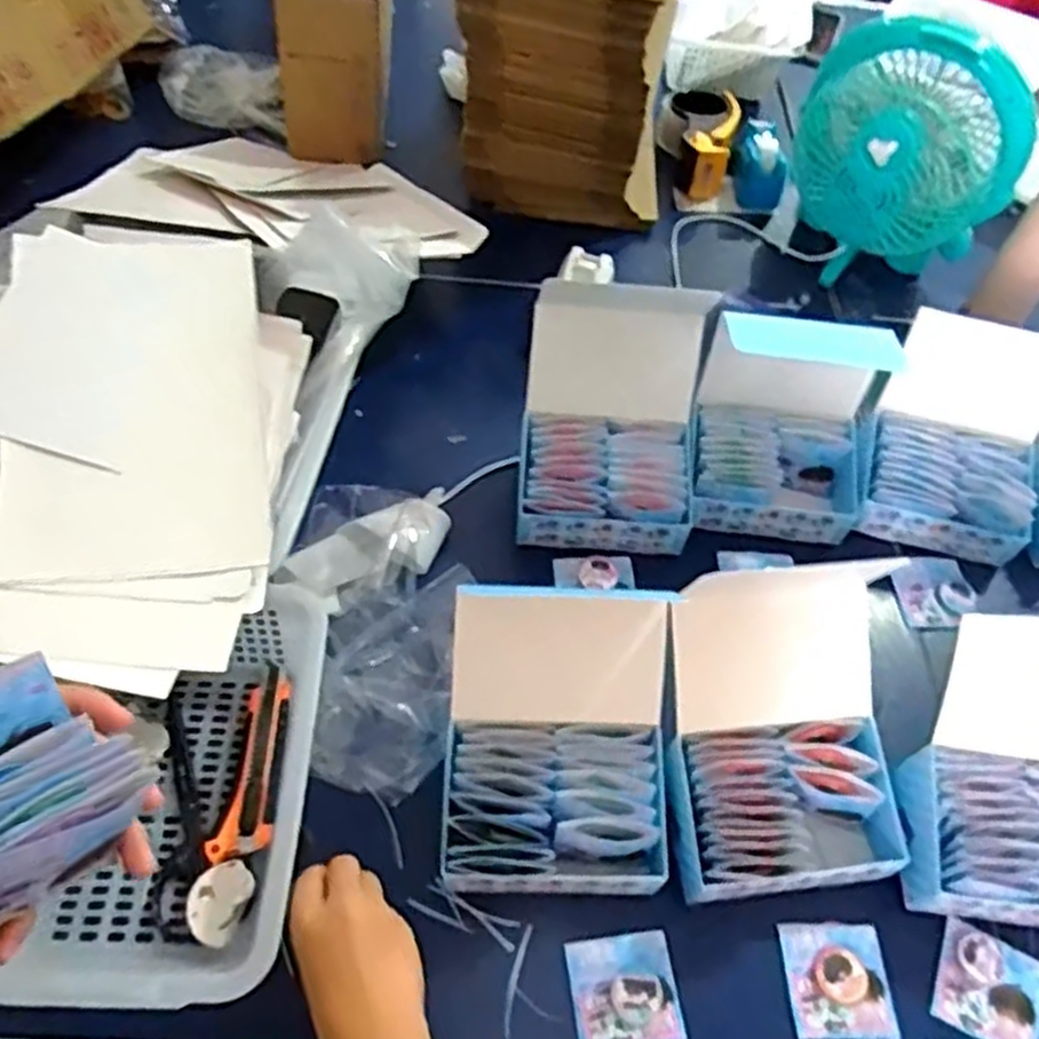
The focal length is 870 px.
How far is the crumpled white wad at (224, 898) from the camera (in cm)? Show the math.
Edges: (240, 859), (199, 944)
Actual size across the view: about 6.1 cm
Size in pixels = sqrt((240 - 199)^2 + (944 - 859)^2) = 94 px
Distance from the camera = focal length * actual size / size in pixels = 870 * 6.1 / 94 = 56.5 cm
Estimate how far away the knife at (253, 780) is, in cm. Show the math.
Edges: (273, 664), (213, 866)
Actual size across the view: about 15.0 cm
Size in pixels = sqrt((273 - 213)^2 + (866 - 664)^2) = 211 px
Distance from the camera = focal length * actual size / size in pixels = 870 * 15.0 / 211 = 61.8 cm
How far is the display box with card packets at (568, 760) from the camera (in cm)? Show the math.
Edges: (554, 588), (554, 894)
Actual size across the view: about 20.8 cm
Size in pixels = 894 - 588 = 306 px
Distance from the camera = focal length * actual size / size in pixels = 870 * 20.8 / 306 = 59.1 cm
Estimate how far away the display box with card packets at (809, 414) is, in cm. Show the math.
Edges: (809, 319), (779, 539)
Actual size across the view: about 19.0 cm
Size in pixels = sqrt((809 - 779)^2 + (539 - 319)^2) = 222 px
Distance from the camera = focal length * actual size / size in pixels = 870 * 19.0 / 222 = 74.5 cm
